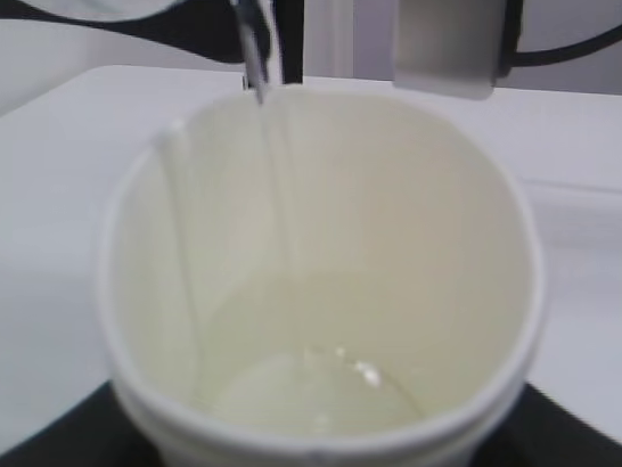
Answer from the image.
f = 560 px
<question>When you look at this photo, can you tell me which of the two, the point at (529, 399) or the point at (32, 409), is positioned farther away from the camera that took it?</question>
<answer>the point at (32, 409)</answer>
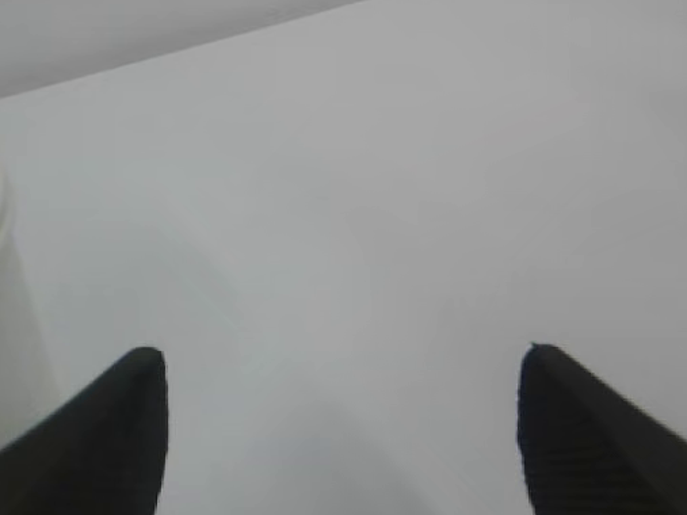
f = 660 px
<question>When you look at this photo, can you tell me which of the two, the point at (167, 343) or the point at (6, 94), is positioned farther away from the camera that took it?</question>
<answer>the point at (6, 94)</answer>
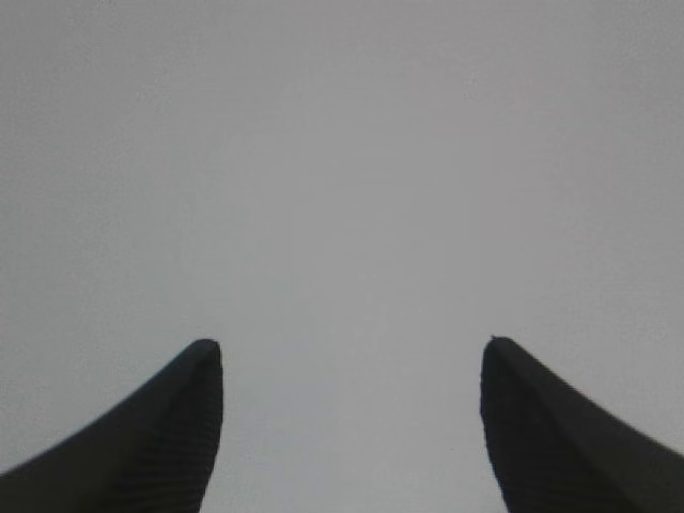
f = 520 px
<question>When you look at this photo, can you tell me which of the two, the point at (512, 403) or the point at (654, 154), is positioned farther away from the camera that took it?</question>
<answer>the point at (654, 154)</answer>
